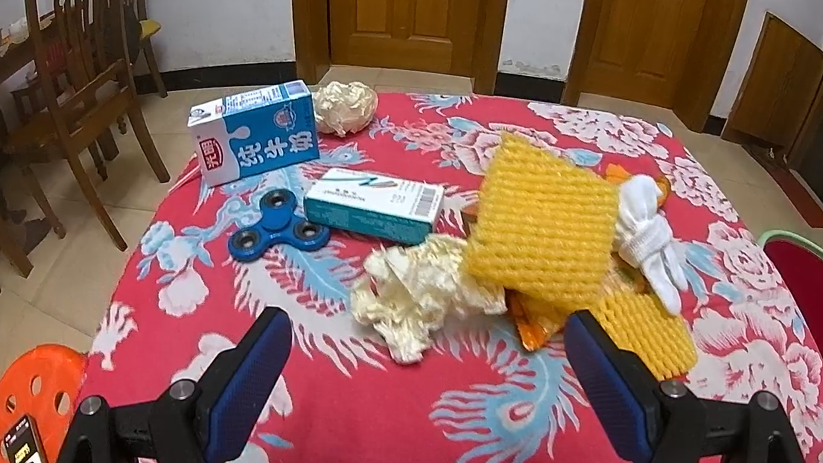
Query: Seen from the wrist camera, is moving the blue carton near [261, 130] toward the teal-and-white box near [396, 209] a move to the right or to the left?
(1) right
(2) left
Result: (1) right
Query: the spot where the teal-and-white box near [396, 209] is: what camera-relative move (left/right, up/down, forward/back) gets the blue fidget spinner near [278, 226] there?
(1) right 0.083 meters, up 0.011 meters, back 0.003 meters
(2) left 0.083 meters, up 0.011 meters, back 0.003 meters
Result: (1) right 0.083 meters, up 0.011 meters, back 0.003 meters
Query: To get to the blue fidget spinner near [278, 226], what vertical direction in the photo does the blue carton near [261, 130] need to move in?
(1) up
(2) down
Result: (2) down
